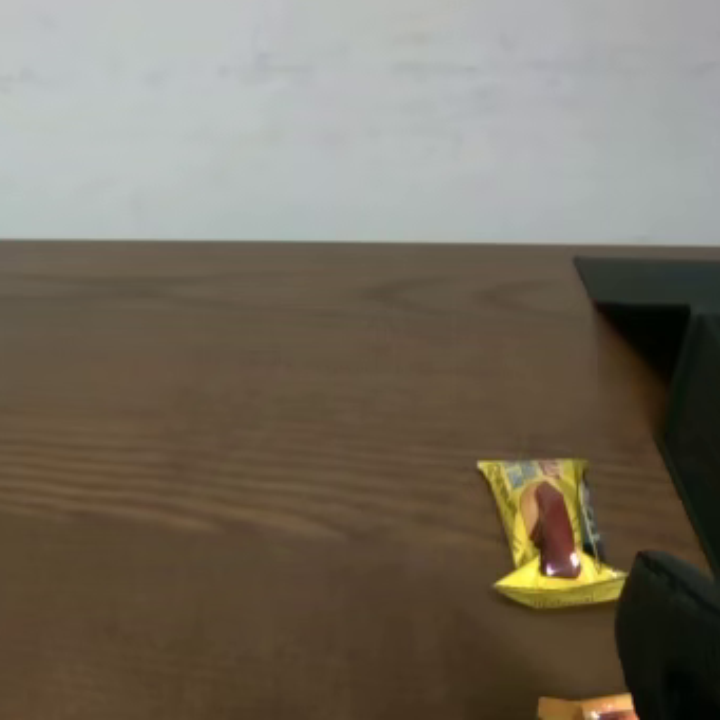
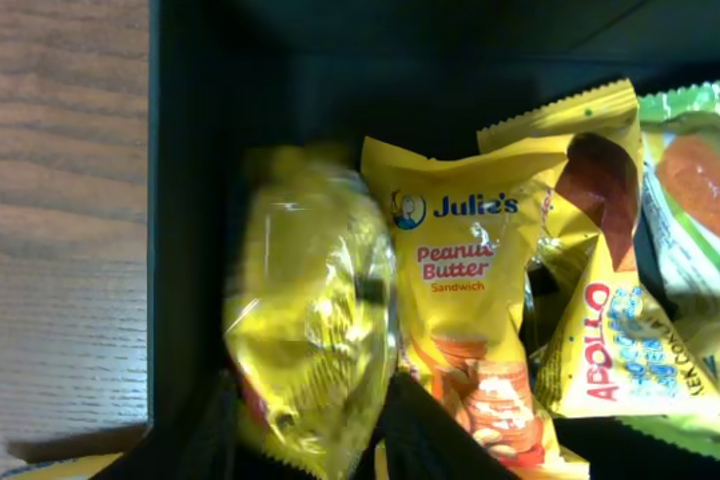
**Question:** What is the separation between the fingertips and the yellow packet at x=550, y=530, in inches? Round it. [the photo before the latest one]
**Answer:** 9 in.

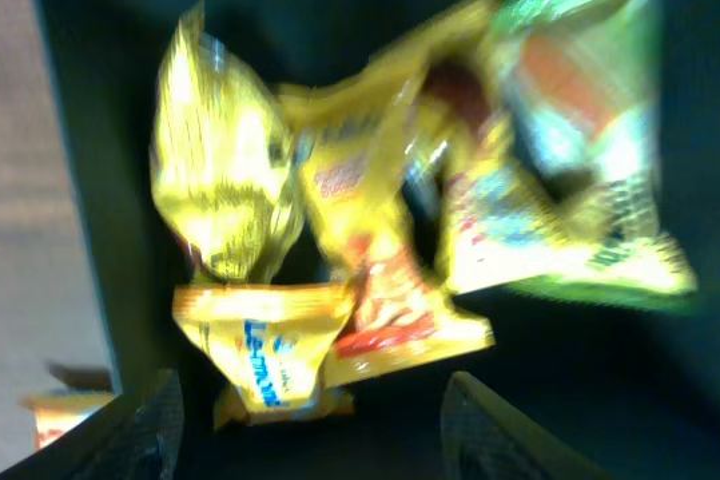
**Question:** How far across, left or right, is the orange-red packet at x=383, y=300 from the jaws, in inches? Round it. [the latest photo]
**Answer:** Looks like 1 in to the right.

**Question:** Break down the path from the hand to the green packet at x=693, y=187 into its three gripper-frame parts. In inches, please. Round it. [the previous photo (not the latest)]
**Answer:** I'd say 5 in to the right, 1 in up and 2 in forward.

